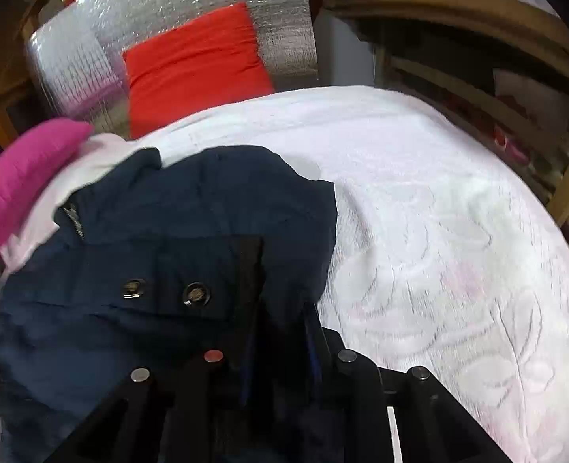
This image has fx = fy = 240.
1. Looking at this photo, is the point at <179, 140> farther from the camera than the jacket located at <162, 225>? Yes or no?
Yes.
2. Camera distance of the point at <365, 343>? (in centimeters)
12.8 cm.
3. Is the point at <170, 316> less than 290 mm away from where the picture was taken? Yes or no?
Yes.
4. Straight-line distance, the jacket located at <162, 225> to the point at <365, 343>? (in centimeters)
16.9 cm.
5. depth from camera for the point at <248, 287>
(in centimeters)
12.4 cm.
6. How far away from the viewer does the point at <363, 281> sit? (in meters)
0.153 m.
